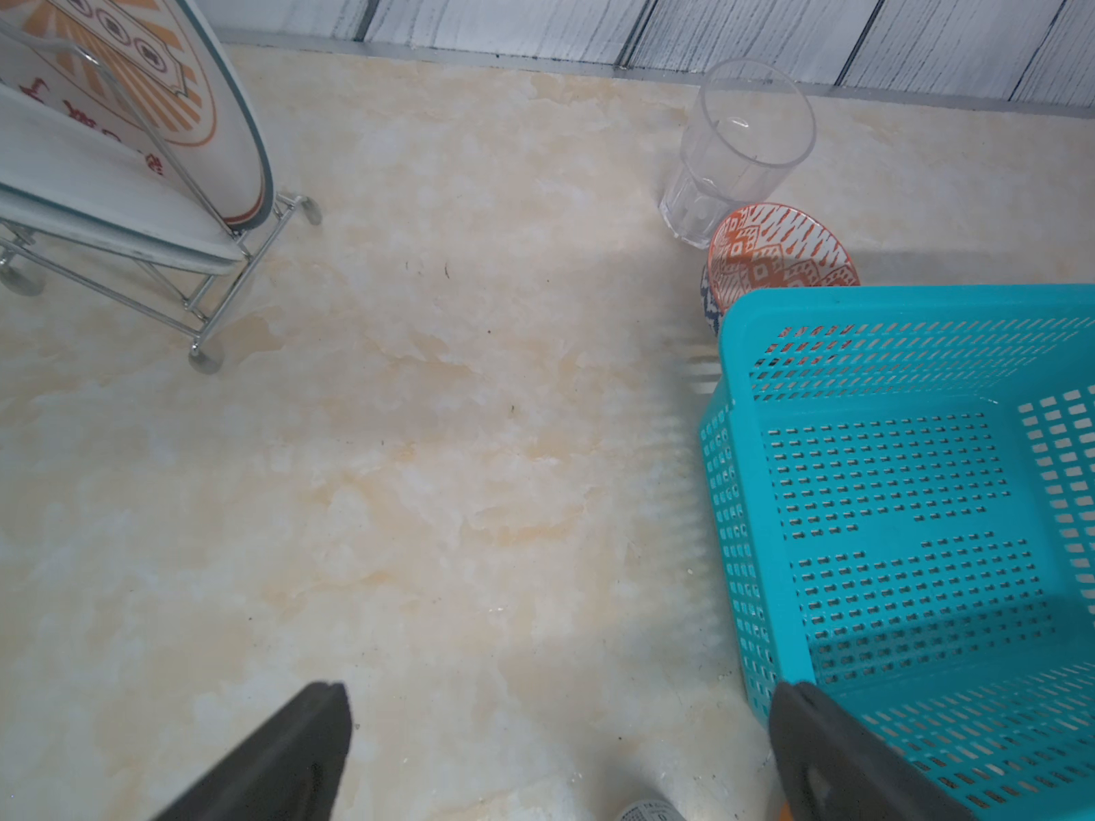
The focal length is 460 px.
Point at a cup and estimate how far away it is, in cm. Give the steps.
Position in the image: (724, 146)
Endpoints: (682, 136), (785, 177)
Apparent size = sqrt((785 - 682)**2 + (177 - 136)**2) = 111 px
Actual size ~ 7.1 cm
Distance from the camera = focal length * actual size / apparent size = 460 * 7.1 / 111 = 29.4 cm
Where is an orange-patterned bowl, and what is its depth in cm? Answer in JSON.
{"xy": [770, 249], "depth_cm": 33.5}
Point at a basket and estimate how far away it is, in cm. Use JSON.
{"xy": [943, 440], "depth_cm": 36.6}
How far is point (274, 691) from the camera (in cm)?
24.7
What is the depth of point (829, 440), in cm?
34.8
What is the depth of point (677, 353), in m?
0.344
